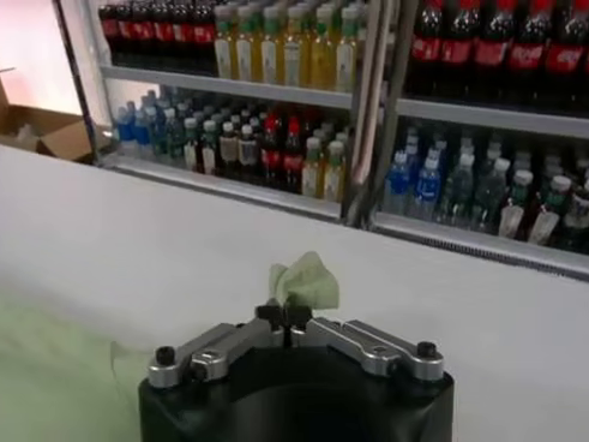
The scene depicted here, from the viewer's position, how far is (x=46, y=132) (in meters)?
2.404

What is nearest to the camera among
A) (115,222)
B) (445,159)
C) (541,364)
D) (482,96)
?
(541,364)

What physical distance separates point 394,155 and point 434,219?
0.218m

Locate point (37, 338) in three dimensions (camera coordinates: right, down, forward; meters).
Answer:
(-0.198, 0.090, 0.293)

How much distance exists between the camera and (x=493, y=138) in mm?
1140

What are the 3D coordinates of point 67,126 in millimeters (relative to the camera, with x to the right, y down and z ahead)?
(-1267, -526, 2152)

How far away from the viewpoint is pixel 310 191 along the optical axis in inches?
48.79

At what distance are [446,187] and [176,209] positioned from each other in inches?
33.08

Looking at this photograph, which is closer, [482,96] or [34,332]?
[34,332]

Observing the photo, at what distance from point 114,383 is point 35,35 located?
2593mm

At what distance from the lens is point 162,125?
4.397ft

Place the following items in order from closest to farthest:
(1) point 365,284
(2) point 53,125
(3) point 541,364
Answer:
(3) point 541,364
(1) point 365,284
(2) point 53,125

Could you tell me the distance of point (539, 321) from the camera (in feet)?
1.071

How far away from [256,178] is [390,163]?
42.9cm

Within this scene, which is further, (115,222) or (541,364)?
(115,222)

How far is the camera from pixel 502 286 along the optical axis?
35.8cm

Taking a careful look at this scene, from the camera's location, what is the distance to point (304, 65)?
1075 mm

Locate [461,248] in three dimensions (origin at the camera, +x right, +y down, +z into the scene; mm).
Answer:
(440, 71, 1074)

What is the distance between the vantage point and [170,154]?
4.559 ft

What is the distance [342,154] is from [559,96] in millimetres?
518

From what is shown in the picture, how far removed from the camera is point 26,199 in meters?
0.462

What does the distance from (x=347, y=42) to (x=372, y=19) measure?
154mm

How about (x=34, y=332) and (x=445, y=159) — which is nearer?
(x=34, y=332)
